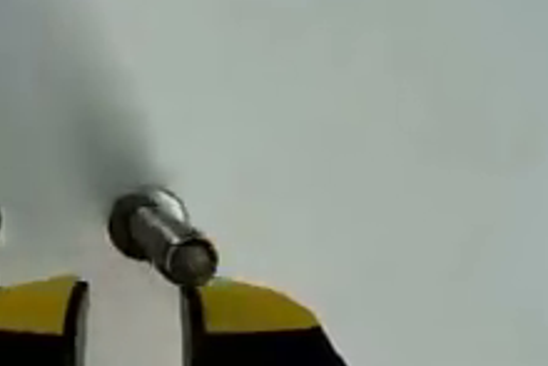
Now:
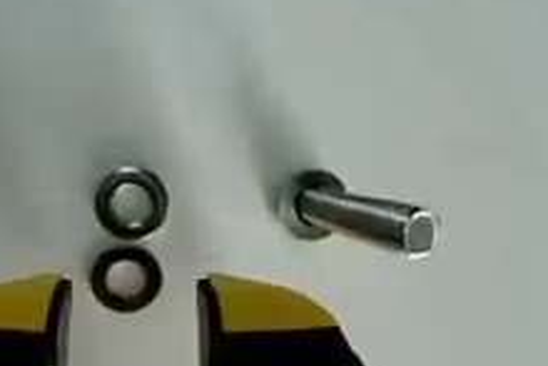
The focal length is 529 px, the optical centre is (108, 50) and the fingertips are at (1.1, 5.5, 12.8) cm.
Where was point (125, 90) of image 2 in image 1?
out of view
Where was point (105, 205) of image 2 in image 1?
out of view
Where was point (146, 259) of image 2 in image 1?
out of view
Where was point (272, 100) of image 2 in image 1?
[112, 114]
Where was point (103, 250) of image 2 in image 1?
out of view
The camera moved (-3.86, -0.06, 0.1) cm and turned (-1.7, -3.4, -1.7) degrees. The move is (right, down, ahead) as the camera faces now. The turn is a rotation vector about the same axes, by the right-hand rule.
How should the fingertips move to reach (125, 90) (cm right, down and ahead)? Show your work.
In image 1: out of view, so can't triangulate
Depth ≈ 14.6 cm
Right of the camera = (x - centre x) × depth / focal length = (125 - 108) × 14.6 / 529 = 0.5 cm
Down from the camera = (y - centre y) × depth / focal length = (90 - 50) × 14.6 / 529 = 1.1 cm
Offset = (right, down, depth) - fingertips = (0.5, 1.1, 14.6) - (1.1, 5.5, 12.8) = (-0.6, -4.4, 1.8) cm
Is that point where the fingertips would close? no
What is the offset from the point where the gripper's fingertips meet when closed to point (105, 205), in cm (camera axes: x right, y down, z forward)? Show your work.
In image 1: out of view, so can't triangulate
Depth ≈ 13.9 cm
Right of the camera = (x - centre x) × depth / focal length = (105 - 108) × 13.9 / 529 = -0.1 cm
Down from the camera = (y - centre y) × depth / focal length = (205 - 50) × 13.9 / 529 = 4.1 cm
Offset = (right, down, depth) - fingertips = (-0.1, 4.1, 13.9) - (1.1, 5.5, 12.8) = (-1.2, -1.4, 1.1) cm
Is that point where the fingertips would close? maybe
